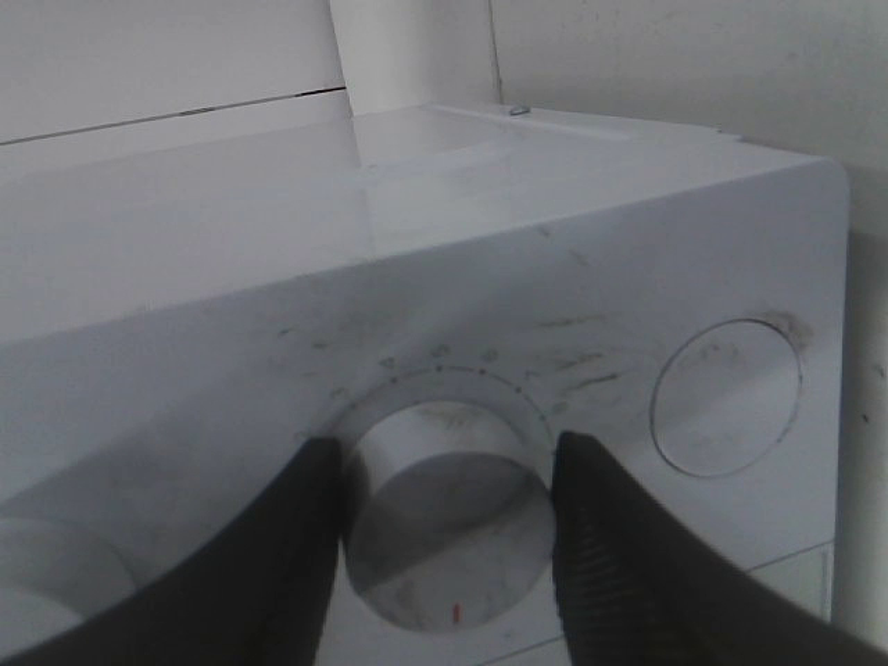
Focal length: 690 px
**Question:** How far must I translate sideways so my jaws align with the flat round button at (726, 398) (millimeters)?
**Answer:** right 59 millimeters

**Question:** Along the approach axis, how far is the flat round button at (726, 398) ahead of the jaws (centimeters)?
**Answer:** ~2.5 centimeters

